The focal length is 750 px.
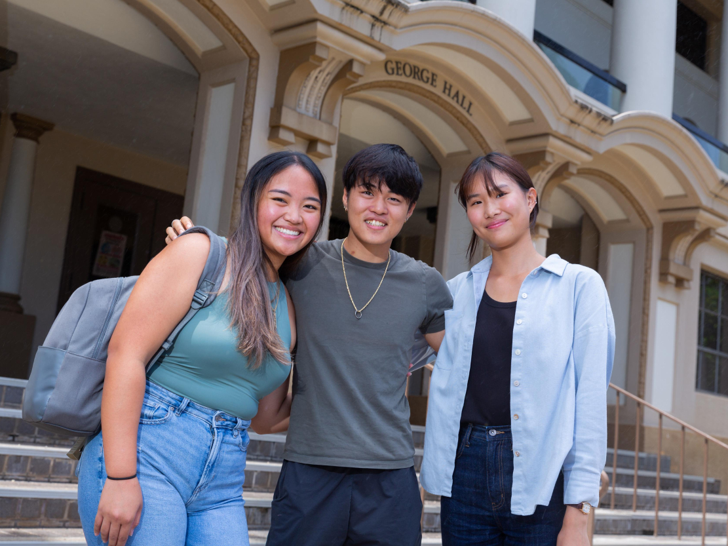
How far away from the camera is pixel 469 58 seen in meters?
7.20

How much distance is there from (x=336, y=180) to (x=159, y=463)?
8.56m

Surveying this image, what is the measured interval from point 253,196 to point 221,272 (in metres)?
0.28

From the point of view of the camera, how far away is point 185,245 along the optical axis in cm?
178

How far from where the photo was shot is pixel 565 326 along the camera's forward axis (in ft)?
6.92

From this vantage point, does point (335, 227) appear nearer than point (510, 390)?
No

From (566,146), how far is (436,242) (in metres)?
1.79

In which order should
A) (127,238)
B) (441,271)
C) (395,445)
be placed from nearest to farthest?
(395,445), (441,271), (127,238)

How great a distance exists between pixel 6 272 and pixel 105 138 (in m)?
2.15

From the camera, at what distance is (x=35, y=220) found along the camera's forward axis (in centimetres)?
970

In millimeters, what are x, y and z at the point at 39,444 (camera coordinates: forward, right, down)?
(4368, -1901, 1002)

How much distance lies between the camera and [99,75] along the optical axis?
7.54 metres

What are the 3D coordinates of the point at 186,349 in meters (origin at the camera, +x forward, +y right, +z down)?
(1.75, -0.41, 0.18)

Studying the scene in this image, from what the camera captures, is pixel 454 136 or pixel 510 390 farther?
pixel 454 136

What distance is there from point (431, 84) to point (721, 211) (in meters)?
4.75

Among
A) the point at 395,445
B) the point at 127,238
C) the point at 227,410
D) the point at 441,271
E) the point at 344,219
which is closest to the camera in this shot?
the point at 227,410

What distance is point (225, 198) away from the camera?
20.7ft

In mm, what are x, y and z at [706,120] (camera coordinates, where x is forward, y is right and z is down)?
(14342, 6485, -2895)

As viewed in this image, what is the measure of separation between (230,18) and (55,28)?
1.73 meters

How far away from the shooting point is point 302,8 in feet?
19.3

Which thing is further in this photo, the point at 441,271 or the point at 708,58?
the point at 708,58

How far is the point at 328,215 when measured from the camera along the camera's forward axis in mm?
7511

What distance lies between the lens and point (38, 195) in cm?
968
